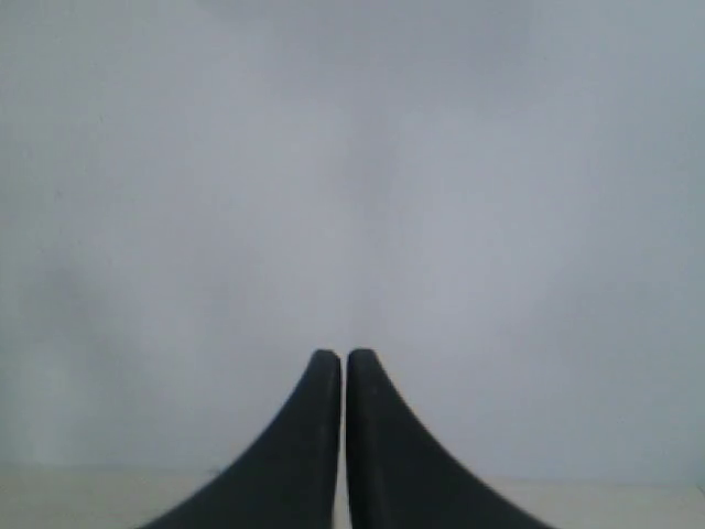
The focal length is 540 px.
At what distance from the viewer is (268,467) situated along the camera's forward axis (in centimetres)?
7.2

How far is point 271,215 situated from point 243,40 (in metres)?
0.208

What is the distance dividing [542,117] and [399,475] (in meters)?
0.635

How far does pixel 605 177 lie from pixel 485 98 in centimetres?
16.9

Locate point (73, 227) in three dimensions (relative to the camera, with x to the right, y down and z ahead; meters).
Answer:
(-0.346, -0.017, 0.681)

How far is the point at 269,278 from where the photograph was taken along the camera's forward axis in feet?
2.227

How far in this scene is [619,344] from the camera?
657 millimetres

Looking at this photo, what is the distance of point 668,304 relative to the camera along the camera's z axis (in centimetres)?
65.0

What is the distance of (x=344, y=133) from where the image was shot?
2.136 ft

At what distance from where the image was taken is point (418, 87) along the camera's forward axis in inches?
25.31

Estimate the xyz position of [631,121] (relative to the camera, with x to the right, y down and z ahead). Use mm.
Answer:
(325, -139, 635)

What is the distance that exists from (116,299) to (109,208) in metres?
0.115

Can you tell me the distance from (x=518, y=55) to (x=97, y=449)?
28.39 inches

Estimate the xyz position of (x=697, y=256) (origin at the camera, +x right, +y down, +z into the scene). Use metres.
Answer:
(0.406, 0.017, 0.643)

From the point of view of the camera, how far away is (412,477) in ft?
0.230

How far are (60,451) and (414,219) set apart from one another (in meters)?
0.554

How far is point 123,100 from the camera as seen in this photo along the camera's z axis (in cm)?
65.9

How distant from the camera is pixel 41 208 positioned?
68.0 cm
